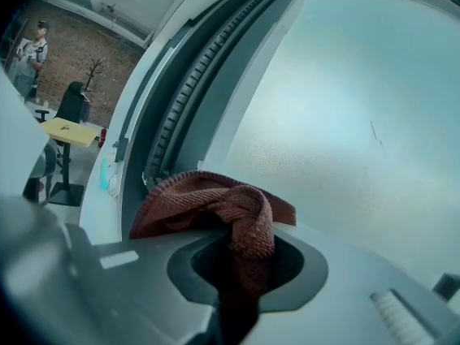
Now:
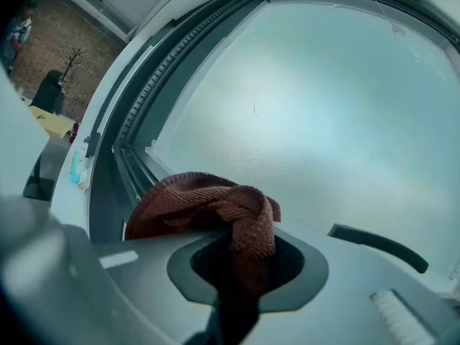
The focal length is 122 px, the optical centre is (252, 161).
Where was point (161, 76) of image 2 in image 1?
[203, 74]
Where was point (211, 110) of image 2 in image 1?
[299, 125]
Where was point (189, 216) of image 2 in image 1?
on the gripper
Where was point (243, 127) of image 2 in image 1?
[365, 161]
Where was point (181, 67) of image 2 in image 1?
[231, 59]
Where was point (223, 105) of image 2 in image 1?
[319, 119]
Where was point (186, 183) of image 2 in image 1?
on the gripper
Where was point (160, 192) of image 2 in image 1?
on the gripper
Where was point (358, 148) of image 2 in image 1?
out of view
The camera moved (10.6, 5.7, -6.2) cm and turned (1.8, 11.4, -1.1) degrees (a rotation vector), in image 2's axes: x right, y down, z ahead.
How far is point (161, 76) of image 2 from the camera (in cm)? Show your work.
Match in image 1: (203, 74)
Lens distortion: too large to triangulate
Estimated depth ≈ 21.2 cm
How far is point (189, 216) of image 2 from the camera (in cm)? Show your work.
Match in image 1: it moves with the camera, so can't triangulate
Estimated depth ≈ 8.1 cm
